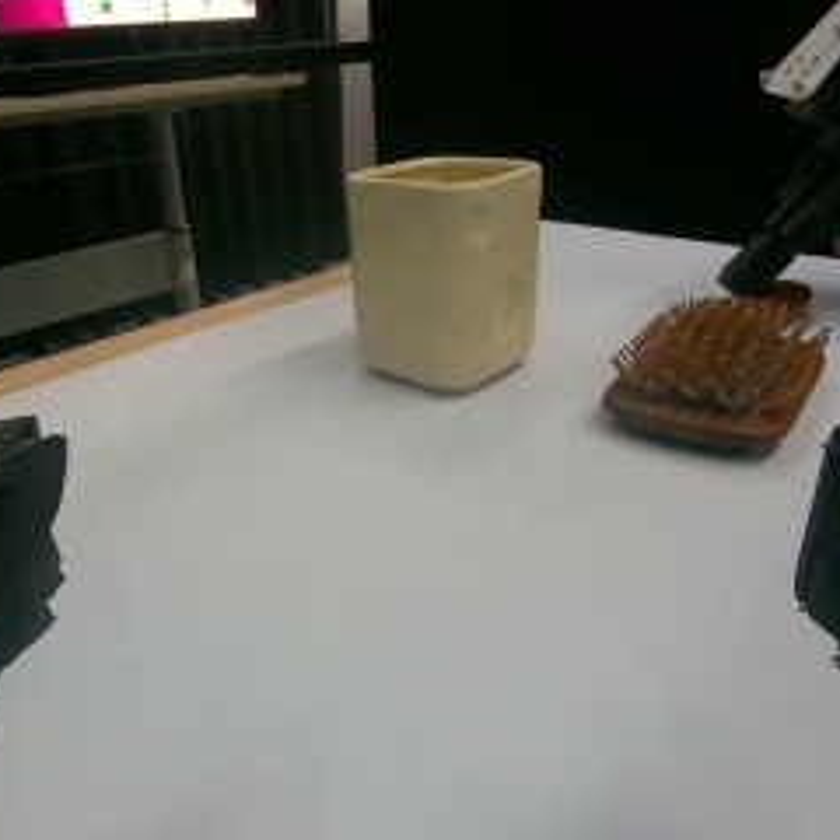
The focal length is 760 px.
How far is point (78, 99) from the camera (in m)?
1.260
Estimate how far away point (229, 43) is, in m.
1.799
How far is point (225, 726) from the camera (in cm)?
21.6
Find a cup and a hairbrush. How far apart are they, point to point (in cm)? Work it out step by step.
Cup: at (442, 211), depth ~ 35.8 cm
Hairbrush: at (722, 362), depth ~ 34.6 cm
Offset across the image ~ 14.6 cm
Depth offset = 35.8 - 34.6 = 1.2 cm
Total distance = sqrt(offset across the image**2 + depth offset**2) = sqrt(14.6**2 + 1.2**2) = 14.6 cm
